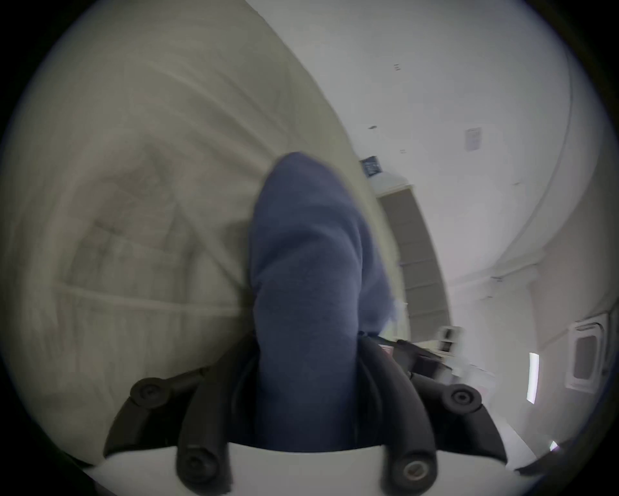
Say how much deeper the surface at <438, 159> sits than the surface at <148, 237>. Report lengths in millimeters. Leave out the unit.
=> 1047
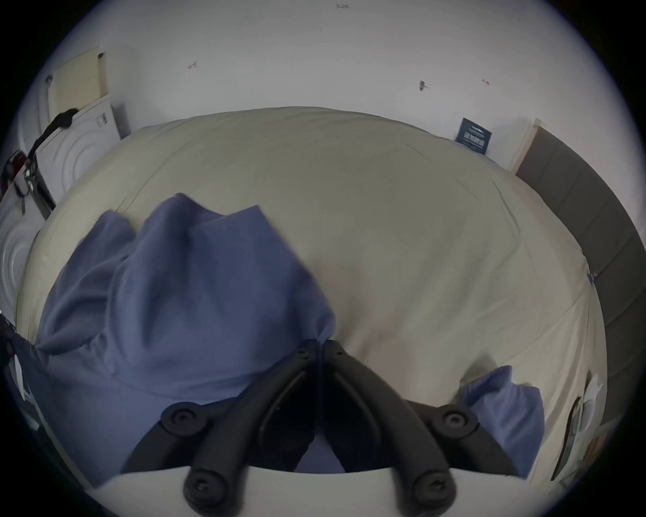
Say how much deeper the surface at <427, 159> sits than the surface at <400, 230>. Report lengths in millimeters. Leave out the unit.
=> 142
